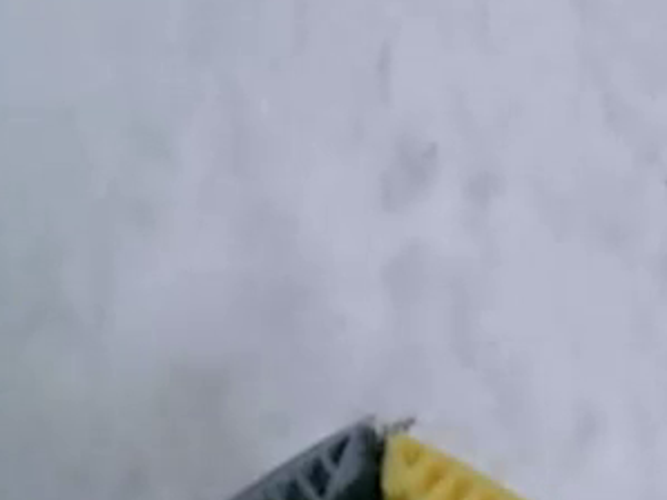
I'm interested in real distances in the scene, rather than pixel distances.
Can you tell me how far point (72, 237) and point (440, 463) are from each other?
98 millimetres

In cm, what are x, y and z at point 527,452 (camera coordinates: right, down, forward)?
(3.2, 3.3, 16.3)

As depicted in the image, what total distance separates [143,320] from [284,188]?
3.4cm

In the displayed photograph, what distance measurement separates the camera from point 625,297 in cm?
16.7

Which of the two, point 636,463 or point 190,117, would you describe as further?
point 190,117

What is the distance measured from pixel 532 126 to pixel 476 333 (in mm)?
39

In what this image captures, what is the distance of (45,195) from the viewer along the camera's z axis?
7.71 inches

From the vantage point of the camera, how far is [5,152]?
0.201m

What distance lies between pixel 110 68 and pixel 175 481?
0.082 meters

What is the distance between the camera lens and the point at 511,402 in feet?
0.543

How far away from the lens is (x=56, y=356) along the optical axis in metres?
0.184

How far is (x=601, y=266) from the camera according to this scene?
6.67 inches

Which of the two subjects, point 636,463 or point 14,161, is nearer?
point 636,463

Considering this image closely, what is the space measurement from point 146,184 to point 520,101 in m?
0.071

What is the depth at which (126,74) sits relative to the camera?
20.1 cm

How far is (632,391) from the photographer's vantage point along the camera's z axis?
6.41 inches

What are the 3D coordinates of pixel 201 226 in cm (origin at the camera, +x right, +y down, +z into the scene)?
(-2.4, -0.4, 18.6)

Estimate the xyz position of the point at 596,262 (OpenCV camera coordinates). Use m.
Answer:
(0.045, 0.002, 0.170)

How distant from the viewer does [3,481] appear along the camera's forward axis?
178 millimetres
